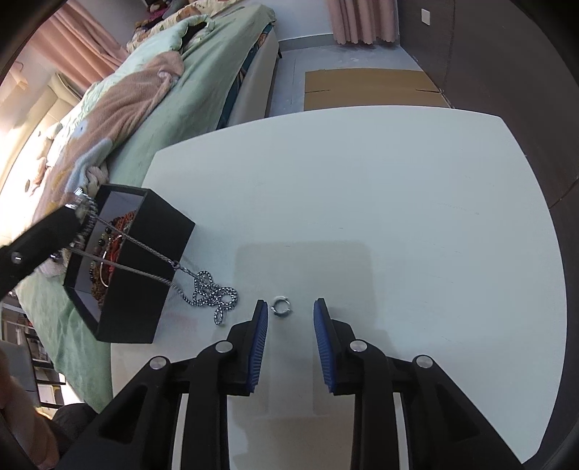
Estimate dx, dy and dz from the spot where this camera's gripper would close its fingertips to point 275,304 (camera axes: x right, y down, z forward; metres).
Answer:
(-0.010, 0.001, 0.013)

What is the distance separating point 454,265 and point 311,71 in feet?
4.222

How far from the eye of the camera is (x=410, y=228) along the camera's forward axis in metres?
0.134

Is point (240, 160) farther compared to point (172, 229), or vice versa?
point (240, 160)

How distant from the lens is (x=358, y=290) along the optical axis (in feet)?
0.432

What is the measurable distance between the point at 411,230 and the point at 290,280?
8.9 centimetres

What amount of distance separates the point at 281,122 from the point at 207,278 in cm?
16.4

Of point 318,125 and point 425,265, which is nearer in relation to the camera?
point 425,265

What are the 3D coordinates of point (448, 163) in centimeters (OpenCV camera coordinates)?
(13.1, -6.9, 13.8)

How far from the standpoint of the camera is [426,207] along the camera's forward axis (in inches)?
5.29

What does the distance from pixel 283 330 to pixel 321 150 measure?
0.143m

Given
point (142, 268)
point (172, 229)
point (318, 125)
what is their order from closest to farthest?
1. point (142, 268)
2. point (172, 229)
3. point (318, 125)

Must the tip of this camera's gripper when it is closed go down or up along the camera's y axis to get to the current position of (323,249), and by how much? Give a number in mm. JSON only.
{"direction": "up", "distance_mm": 35}

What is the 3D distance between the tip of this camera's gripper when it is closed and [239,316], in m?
0.041

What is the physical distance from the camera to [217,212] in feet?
0.589

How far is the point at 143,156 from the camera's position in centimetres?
26.6

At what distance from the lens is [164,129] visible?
28.7cm

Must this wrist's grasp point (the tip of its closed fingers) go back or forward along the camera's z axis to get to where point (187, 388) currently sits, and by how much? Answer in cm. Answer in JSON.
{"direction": "back", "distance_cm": 7.0}

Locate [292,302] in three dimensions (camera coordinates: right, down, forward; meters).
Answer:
(0.002, 0.035, 0.140)

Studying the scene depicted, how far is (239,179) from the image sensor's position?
18.5 cm

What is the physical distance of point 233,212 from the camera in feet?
0.574

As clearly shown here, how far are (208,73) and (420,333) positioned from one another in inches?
22.86

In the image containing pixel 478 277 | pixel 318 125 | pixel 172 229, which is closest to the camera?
pixel 478 277

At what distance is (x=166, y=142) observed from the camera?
0.280m

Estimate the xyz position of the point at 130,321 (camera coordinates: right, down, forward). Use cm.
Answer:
(-12.0, 5.6, 12.9)

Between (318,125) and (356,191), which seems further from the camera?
(318,125)

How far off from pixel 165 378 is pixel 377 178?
0.566ft
